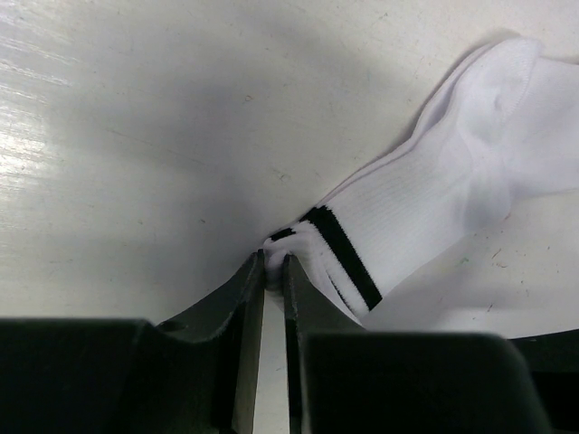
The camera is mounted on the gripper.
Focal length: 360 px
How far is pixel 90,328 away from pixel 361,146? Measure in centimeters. 13.6
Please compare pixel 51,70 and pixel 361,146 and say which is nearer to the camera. pixel 51,70
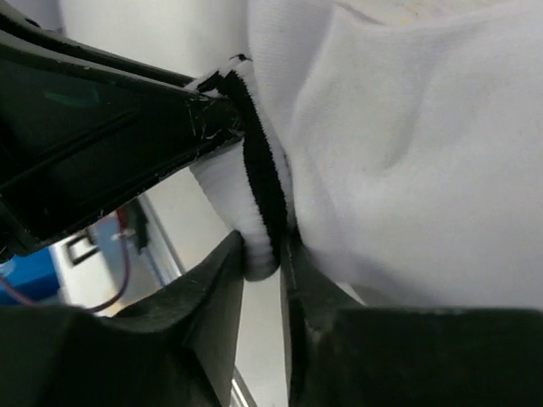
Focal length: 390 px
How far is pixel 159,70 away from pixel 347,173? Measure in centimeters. 8.0
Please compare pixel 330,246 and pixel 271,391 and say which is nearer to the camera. pixel 330,246
